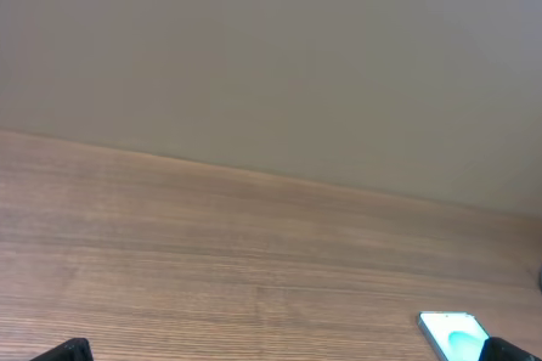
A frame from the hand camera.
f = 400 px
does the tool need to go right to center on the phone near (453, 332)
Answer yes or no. yes
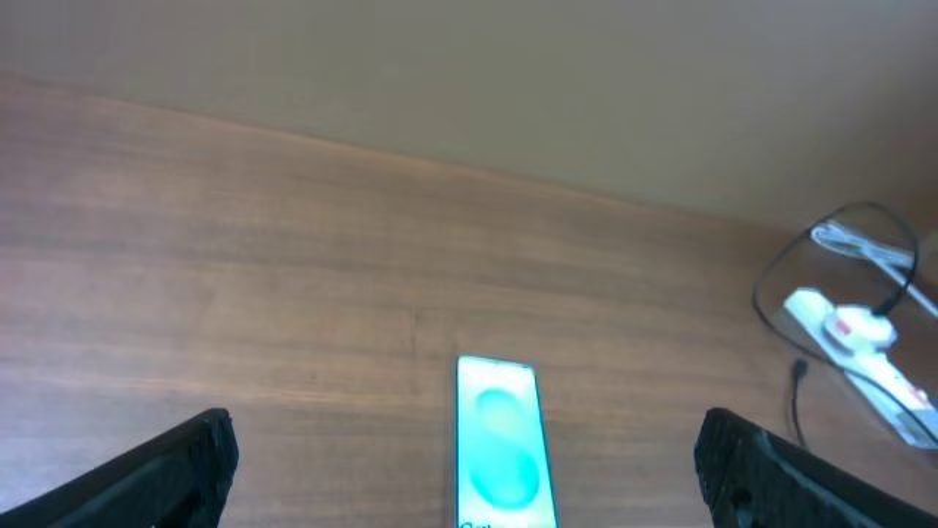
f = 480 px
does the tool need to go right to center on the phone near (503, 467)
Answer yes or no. yes
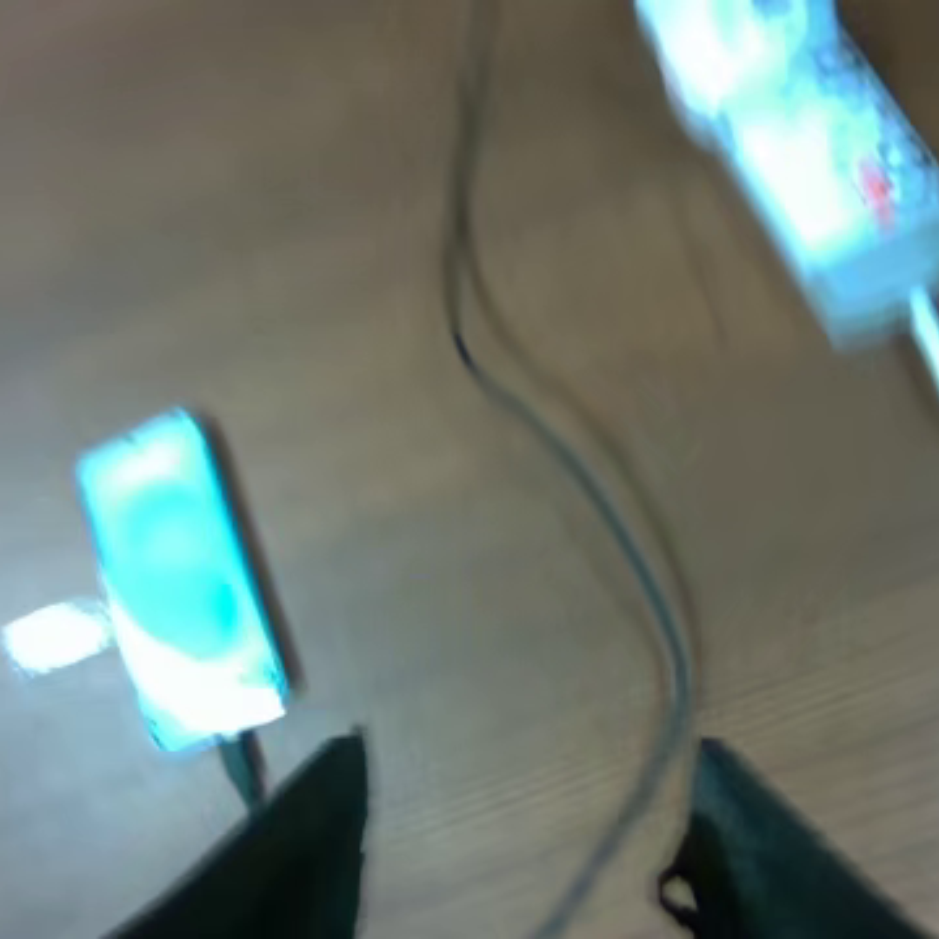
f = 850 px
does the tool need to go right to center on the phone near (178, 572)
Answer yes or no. no
